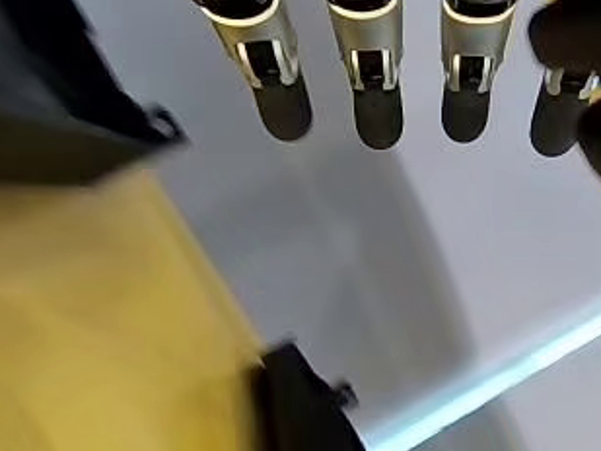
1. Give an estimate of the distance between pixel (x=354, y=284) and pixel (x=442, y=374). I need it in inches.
8.6
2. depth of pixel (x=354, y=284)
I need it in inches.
36.1
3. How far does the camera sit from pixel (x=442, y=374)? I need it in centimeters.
96.2
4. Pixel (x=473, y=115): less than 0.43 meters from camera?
yes
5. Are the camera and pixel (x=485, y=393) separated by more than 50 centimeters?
yes
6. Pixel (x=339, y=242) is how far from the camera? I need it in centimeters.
89.9
